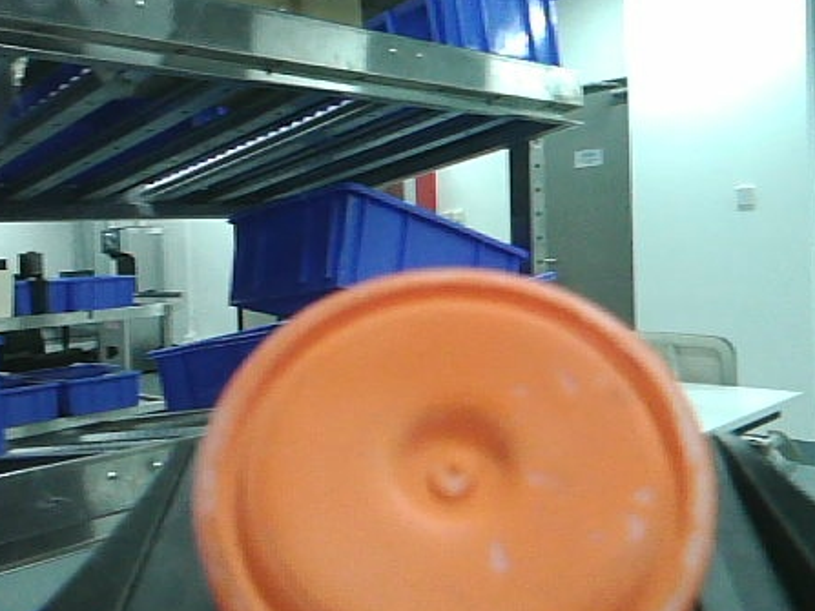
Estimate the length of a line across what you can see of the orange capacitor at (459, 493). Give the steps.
True span ≈ 4.8 cm
Edge pixels: (194, 493), (717, 493)
Apparent span = 717 − 194 = 523 px
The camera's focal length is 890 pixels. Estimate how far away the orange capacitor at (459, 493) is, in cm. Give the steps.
Depth = focal length × true span ÷ apparent span = 890 × 4.8 ÷ 523 = 8.2 cm
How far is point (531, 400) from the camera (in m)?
0.085
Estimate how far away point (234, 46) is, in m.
1.034
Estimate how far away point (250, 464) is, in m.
0.082
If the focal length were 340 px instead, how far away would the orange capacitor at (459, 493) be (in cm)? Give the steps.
Depth = focal length × true span ÷ apparent span = 340 × 4.8 ÷ 523 = 3.1 cm
